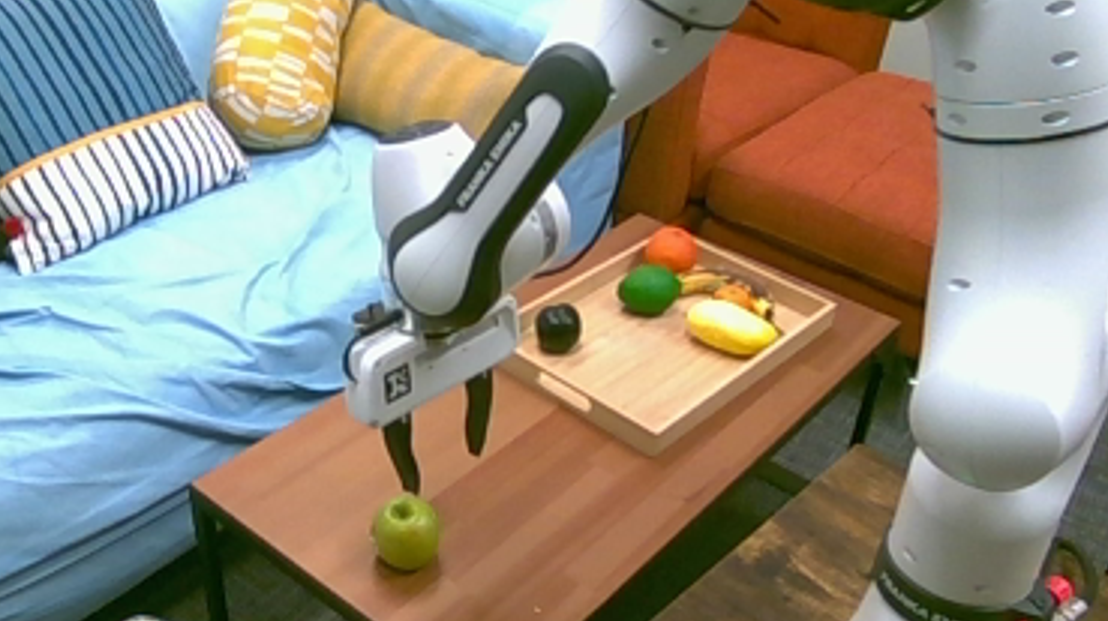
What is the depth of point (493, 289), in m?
0.927
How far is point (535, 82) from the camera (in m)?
0.839
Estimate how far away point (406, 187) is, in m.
1.014
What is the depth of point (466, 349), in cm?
113.3
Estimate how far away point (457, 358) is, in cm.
112.7
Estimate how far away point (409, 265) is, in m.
0.928
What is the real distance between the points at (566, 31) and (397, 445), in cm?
44.8
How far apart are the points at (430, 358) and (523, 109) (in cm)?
31.8
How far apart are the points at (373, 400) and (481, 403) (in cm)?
15.6
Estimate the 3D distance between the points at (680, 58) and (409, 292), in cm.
26.9
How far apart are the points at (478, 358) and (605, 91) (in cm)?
37.9
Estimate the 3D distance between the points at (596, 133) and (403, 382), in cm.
32.8
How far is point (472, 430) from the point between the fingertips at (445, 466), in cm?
4.6
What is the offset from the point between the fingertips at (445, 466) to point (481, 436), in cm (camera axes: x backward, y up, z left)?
-1.0, 2.9, -3.6
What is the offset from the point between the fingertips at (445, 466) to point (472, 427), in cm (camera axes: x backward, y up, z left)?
-1.1, 3.8, -2.7
